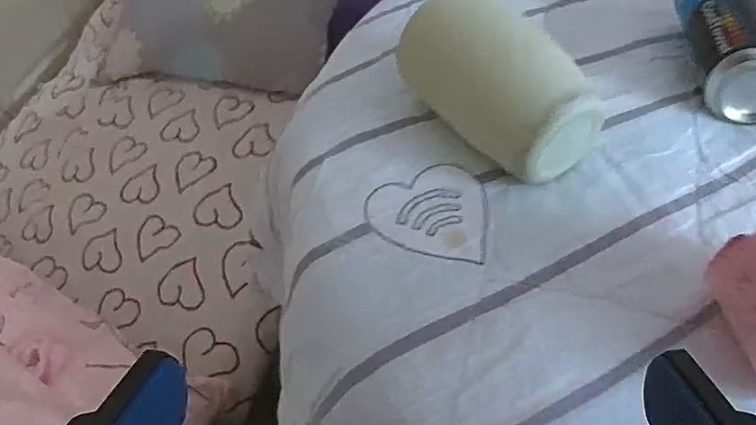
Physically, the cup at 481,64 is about 12.0 centimeters in length.
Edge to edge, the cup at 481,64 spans 7.2 centimeters.
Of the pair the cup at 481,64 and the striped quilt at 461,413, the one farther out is the cup.
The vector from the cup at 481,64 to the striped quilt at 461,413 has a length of 16.7 centimeters.
